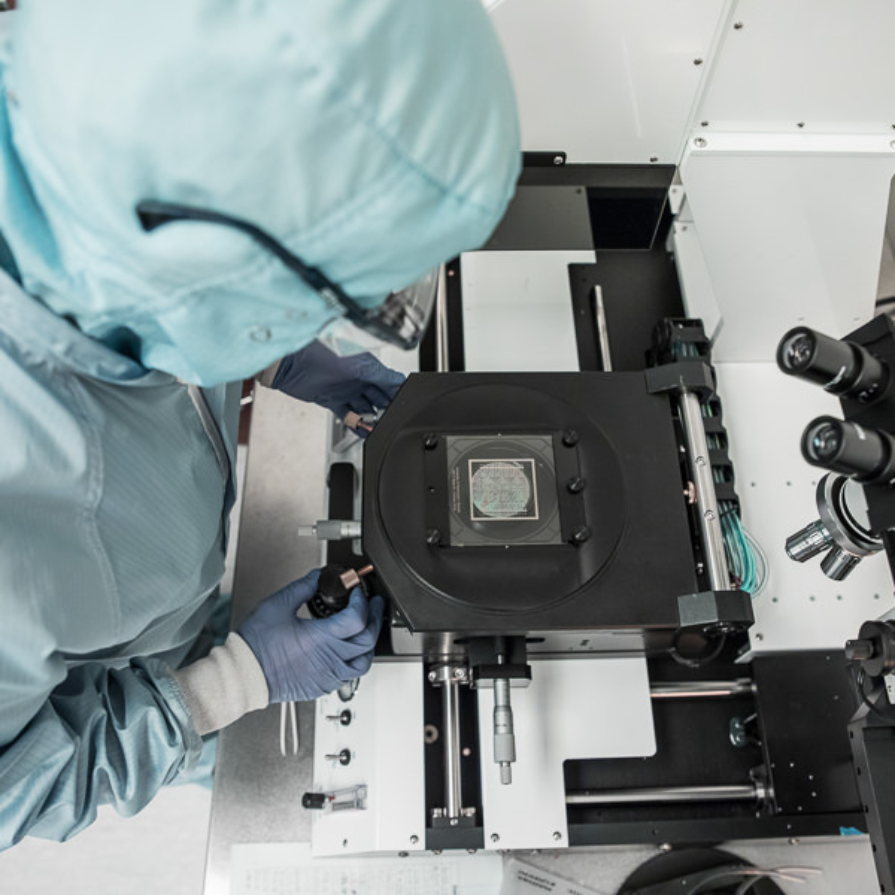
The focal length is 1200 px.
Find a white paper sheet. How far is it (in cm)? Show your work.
Location: (358, 873)
Edge pixels: (230, 870), (501, 876)
Size in the image = √((501 − 230)² + (876 − 870)²) = 271 px
True size ≈ 27.6 cm
Distance from the camera = focal length × true size ÷ size in the image = 1200 × 27.6 ÷ 271 = 122.2 cm
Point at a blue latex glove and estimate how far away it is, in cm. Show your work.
Location: (311, 642)
Edge pixels: (254, 652), (381, 625)
Size in the image = √((381 − 254)² + (652 − 625)²) = 130 px
True size ≈ 12.4 cm
Distance from the camera = focal length × true size ÷ size in the image = 1200 × 12.4 ÷ 130 = 114.5 cm
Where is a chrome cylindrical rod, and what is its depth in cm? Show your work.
Location: (704, 491)
Edge pixels: (685, 391), (721, 589)
Size in the image = √((721 − 685)² + (589 − 391)²) = 201 px
True size ≈ 18.5 cm
Distance from the camera = focal length × true size ÷ size in the image = 1200 × 18.5 ÷ 201 = 110.4 cm
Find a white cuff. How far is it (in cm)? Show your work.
Location: (223, 685)
Edge pixels: (193, 724), (254, 654)
Size in the image = √((254 − 193)² + (724 − 654)²) = 93 px
True size ≈ 8.8 cm
Distance from the camera = focal length × true size ÷ size in the image = 1200 × 8.8 ÷ 93 = 113.5 cm
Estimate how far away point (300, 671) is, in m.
1.149
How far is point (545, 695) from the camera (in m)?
1.166
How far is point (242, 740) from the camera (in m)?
1.294
